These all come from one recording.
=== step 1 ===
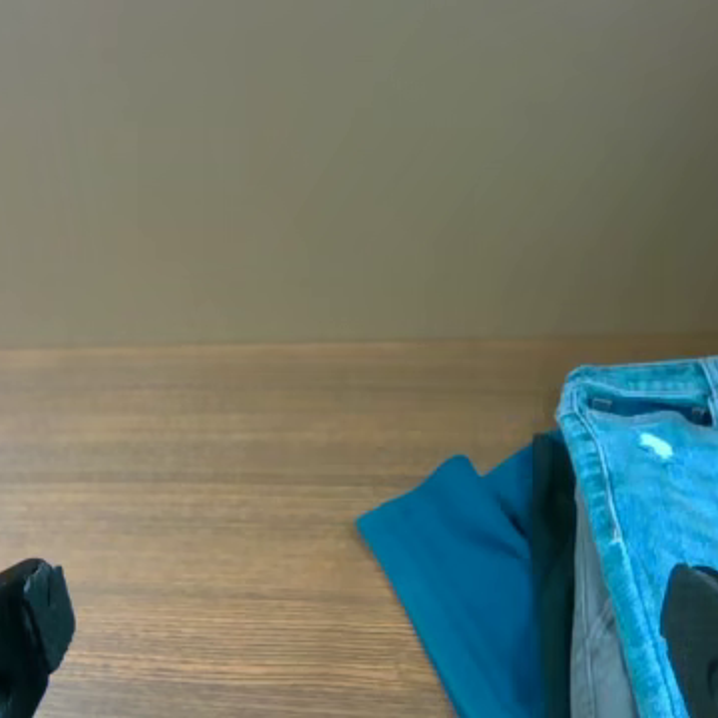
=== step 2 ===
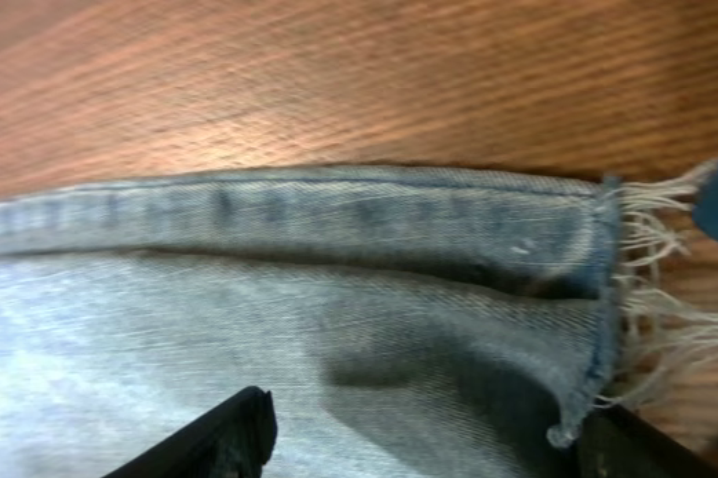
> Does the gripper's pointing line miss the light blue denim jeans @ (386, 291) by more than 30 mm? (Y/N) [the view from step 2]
N
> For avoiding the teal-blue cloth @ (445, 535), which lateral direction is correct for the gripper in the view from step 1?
left
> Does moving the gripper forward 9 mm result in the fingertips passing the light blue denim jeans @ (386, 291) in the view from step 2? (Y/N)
N
